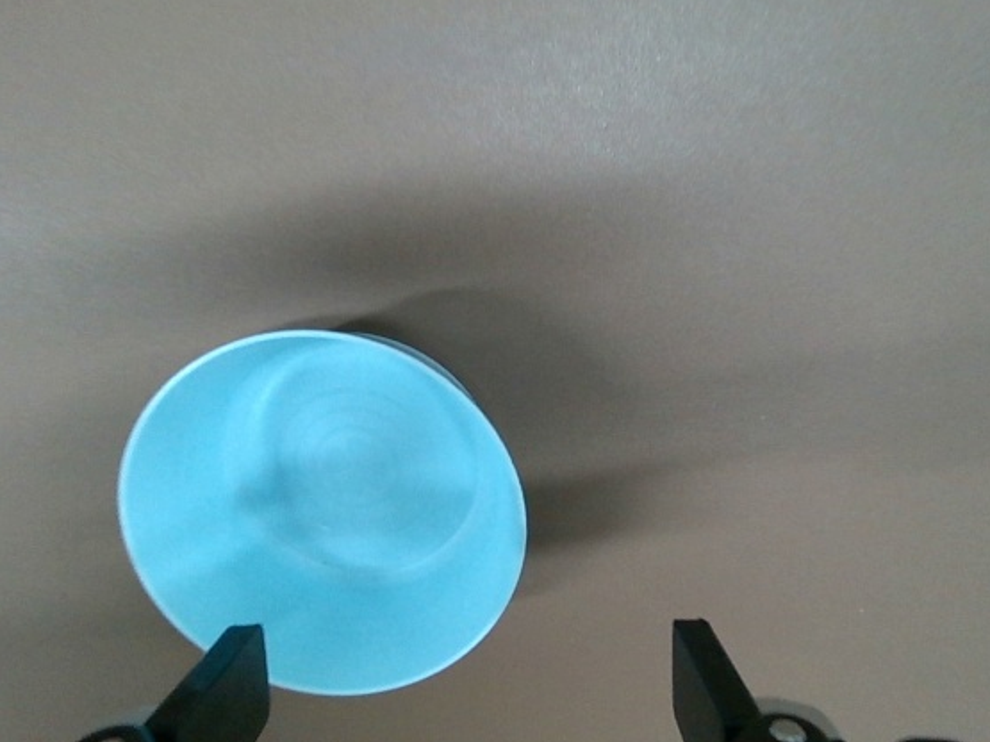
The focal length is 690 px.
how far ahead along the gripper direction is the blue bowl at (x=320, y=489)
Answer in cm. ~9.4cm.
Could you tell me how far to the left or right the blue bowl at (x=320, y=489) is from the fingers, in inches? Left 2.4in.
